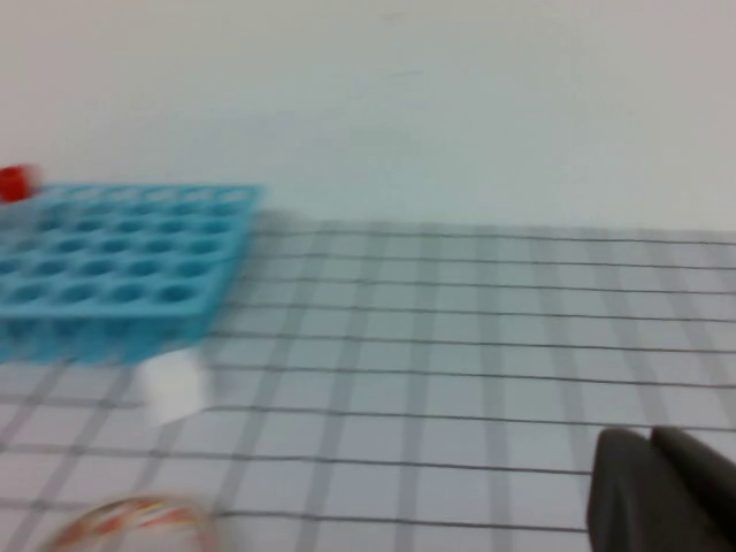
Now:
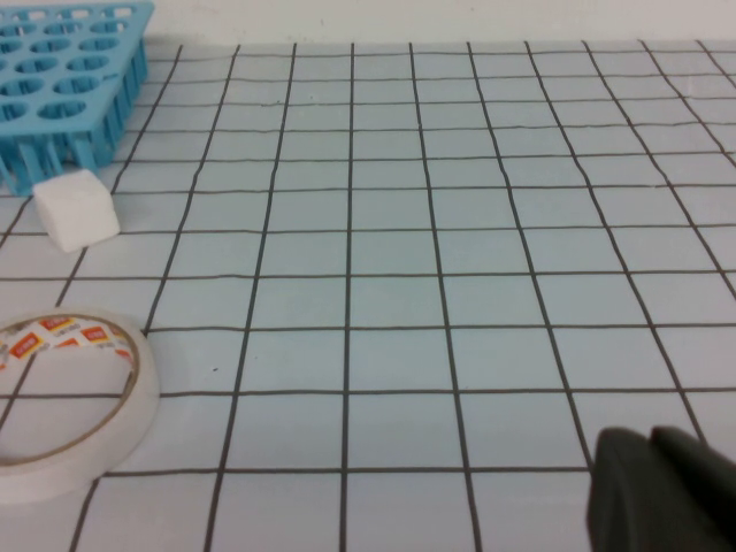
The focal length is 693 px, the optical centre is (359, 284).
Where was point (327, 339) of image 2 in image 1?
[390, 536]
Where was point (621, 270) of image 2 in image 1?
hidden
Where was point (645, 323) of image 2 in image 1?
hidden
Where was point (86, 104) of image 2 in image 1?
[197, 288]
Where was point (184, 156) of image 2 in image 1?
[276, 332]
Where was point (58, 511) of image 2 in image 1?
out of view
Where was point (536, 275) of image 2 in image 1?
hidden
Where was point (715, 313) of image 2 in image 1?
out of view
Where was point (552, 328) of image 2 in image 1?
hidden
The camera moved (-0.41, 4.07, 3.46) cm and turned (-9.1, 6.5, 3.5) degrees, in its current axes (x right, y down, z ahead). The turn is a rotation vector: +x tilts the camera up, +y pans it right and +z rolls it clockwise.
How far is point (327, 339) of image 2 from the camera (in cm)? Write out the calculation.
Match in image 1: (390, 536)
Lens distortion: small
With the camera's turn undone = (390, 536) rotated by (9.1, -6.5, -3.5) degrees = (323, 417)
Shift in y = 417 − 339 = 78 px
Pixels from centre = 417 − 284 = 133 px
Depth = (focal length × move down − pixels from centre × move ahead) ÷ shift = (693 × 4.07 − 133 × 3.46) ÷ 78 = (2820.51 − 460.18) ÷ 78 = 2360.33 ÷ 78 = 30.3 cm
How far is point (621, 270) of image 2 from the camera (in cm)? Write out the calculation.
Match in image 1: hidden, so can't triangulate
Estimated depth ≈ 34.5 cm
